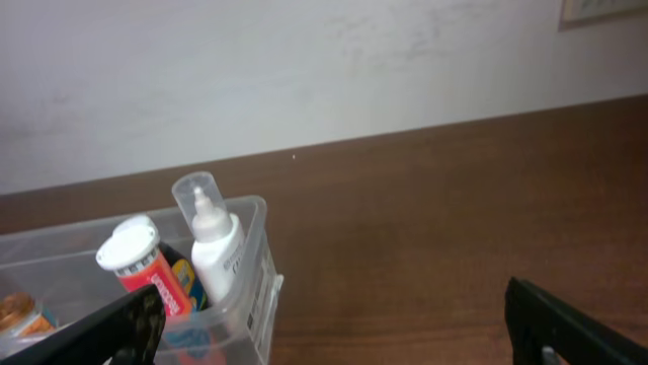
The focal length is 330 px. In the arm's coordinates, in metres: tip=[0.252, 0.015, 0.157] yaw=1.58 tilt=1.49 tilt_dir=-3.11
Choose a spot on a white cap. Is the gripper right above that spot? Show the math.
White cap: pixel (127, 247)
Going straight down, the gripper lands: below the picture
Gap right in the picture ≈ -0.124 m
Gap up in the picture ≈ 0.083 m
Picture right, in the arm's axes = (cos(yaw), sin(yaw)) = (cos(1.58), sin(1.58)) = (-0.009, 1.000)
Picture up, in the arm's axes = (-sin(yaw), cos(yaw)) = (-1.000, -0.009)
Move = gap right × picture right + gap up × picture up = -0.124 × (-0.009, 1.000) + 0.083 × (-1.000, -0.009) = (-0.082, -0.125) m
Goal = tip + move = (0.252, 0.015) + (-0.082, -0.125) = (0.170, -0.110) m
Distance to move = √((-0.082)² + (-0.125)²) = 0.149 m
Lined up (within 0.02 m)? 0.149 ≥ 0.02, so no
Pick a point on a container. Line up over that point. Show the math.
Container: pixel (51, 268)
Going straight down, the gripper lands: below the picture
Gap right in the picture ≈ -0.313 m
Gap up in the picture ≈ 0.185 m
Picture right, in the arm's axes = (cos(yaw), sin(yaw)) = (cos(1.58), sin(1.58)) = (-0.009, 1.000)
Picture up, in the arm's axes = (-sin(yaw), cos(yaw)) = (-1.000, -0.009)
Move = gap right × picture right + gap up × picture up = -0.313 × (-0.009, 1.000) + 0.185 × (-1.000, -0.009) = (-0.182, -0.315) m
Goal = tip + move = (0.252, 0.015) + (-0.182, -0.315) = (0.070, -0.300) m
Distance to move = √((-0.182)² + (-0.315)²) = 0.364 m
Lined up before the move (within 0.02 m)? 0.364 ≥ 0.02, so no
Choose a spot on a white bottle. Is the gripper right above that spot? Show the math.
White bottle: pixel (219, 244)
Going straight down, the gripper lands: below the picture
Gap right in the picture ≈ -0.090 m
Gap up in the picture ≈ 0.121 m
Picture right, in the arm's axes = (cos(yaw), sin(yaw)) = (cos(1.58), sin(1.58)) = (-0.009, 1.000)
Picture up, in the arm's axes = (-sin(yaw), cos(yaw)) = (-1.000, -0.009)
Move = gap right × picture right + gap up × picture up = -0.090 × (-0.009, 1.000) + 0.121 × (-1.000, -0.009) = (-0.120, -0.091) m
Goal = tip + move = (0.252, 0.015) + (-0.120, -0.091) = (0.132, -0.076) m
Distance to move = √((-0.120)² + (-0.091)²) = 0.151 m
Lined up (within 0.02 m)? 0.151 ≥ 0.02, so no
